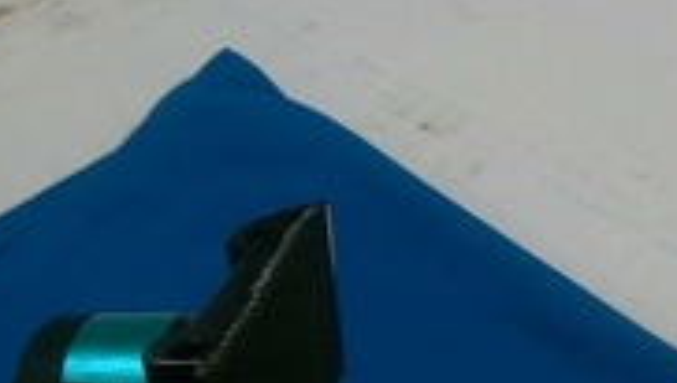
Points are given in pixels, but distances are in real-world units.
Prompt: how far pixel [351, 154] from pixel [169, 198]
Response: 0.063 meters

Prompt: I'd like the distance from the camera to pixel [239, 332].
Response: 0.081 meters

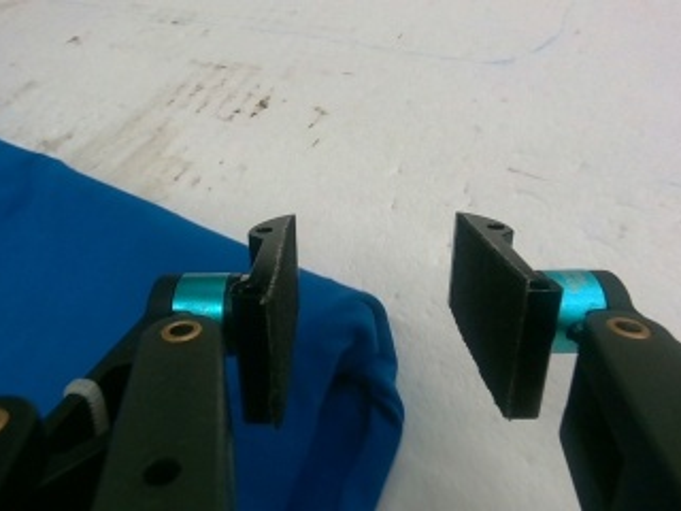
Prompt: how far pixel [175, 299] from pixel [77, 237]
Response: 0.133 meters

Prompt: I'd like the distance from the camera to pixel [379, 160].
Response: 0.196 meters

